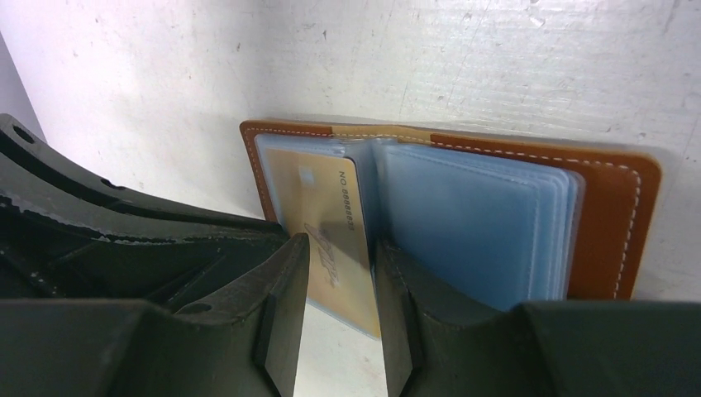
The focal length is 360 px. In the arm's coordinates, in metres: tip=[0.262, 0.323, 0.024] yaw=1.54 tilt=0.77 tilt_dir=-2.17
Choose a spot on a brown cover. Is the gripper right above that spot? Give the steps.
Brown cover: at (622, 174)
Spot straight below the gripper: (340, 241)
Gap right in the image ≈ 0.083 m
Gap up in the image ≈ 0.050 m
Image right, in the arm's axes = (cos(yaw), sin(yaw)) = (cos(1.54), sin(1.54)) = (0.031, 1.000)
Image up, in the arm's axes = (-sin(yaw), cos(yaw)) = (-1.000, 0.031)
Move = gap right × image right + gap up × image up = 0.083 × (0.031, 1.000) + 0.050 × (-1.000, 0.031) = (-0.047, 0.085) m
Goal = tip + move = (0.262, 0.323) + (-0.047, 0.085) = (0.215, 0.408) m
Distance to move = √((-0.047)² + 0.085²) = 0.097 m
Lined up (within 0.02 m)? 0.097 ≥ 0.02, so no
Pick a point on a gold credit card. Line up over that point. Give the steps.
Gold credit card: at (315, 178)
Spot straight below the gripper: (340, 241)
Gap right in the image ≈ -0.013 m
Gap up in the image ≈ 0.026 m
Image right, in the arm's axes = (cos(yaw), sin(yaw)) = (cos(1.54), sin(1.54)) = (0.031, 1.000)
Image up, in the arm's axes = (-sin(yaw), cos(yaw)) = (-1.000, 0.031)
Move = gap right × image right + gap up × image up = -0.013 × (0.031, 1.000) + 0.026 × (-1.000, 0.031) = (-0.026, -0.012) m
Goal = tip + move = (0.262, 0.323) + (-0.026, -0.012) = (0.236, 0.311) m
Distance to move = √((-0.026)² + (-0.012)²) = 0.029 m
Already lined up (within 0.02 m)? 0.029 ≥ 0.02, so no
